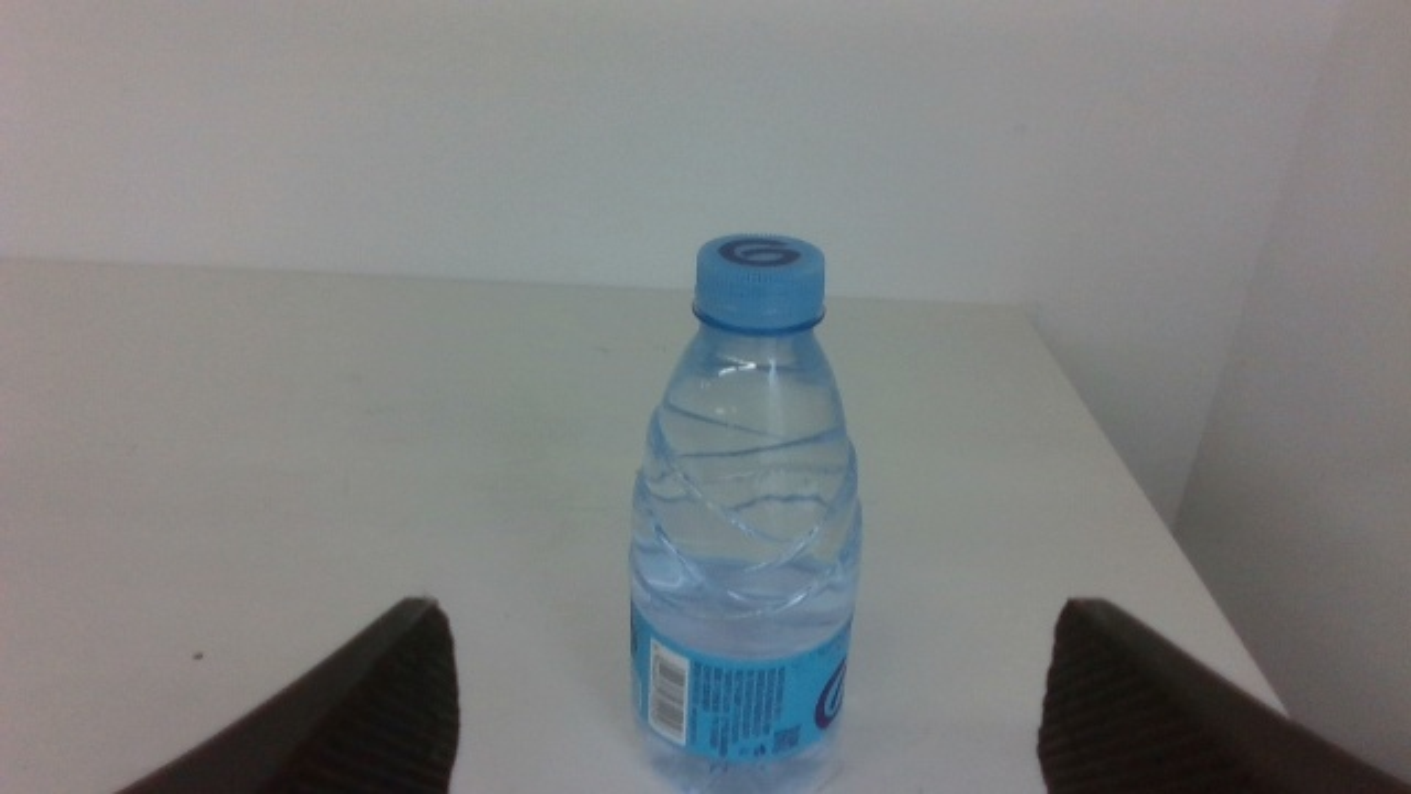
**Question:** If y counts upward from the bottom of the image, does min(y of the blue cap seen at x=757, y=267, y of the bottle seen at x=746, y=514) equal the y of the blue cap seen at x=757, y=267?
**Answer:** no

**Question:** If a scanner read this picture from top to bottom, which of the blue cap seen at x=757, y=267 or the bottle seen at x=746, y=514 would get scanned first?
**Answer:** the blue cap

